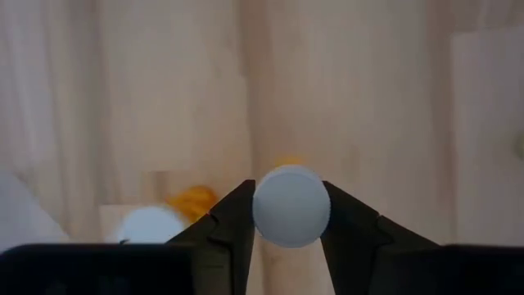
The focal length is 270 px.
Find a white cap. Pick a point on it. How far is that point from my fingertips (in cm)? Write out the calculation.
Where the fingertips would meet: pixel (288, 196), depth ≈ 11.0 cm
White cap: pixel (291, 204), depth ≈ 8.6 cm
Forward = object depth - fingertip depth = 8.6 - 11.0 = -2.4 cm
Right of the fingertips ≈ -0.1 cm
Down from the fingertips ≈ -0.1 cm
Distance = sqrt(forward^2 + right^2 + down^2) = sqrt((-2.4)^2 + (-0.1)^2 + (-0.1)^2) = 2.4 cm
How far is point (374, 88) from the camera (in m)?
0.187
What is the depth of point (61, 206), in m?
0.227
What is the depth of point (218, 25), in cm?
19.7
